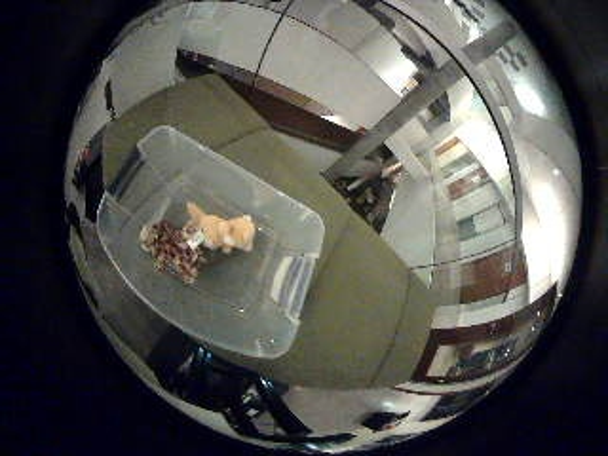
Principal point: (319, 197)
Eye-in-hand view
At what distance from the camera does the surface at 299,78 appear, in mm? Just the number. 2778
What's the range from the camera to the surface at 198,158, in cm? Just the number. 24.9
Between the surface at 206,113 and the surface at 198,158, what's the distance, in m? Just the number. 0.402
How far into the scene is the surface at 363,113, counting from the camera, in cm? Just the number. 384.3
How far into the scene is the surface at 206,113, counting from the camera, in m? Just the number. 0.448
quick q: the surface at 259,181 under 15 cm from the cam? No.
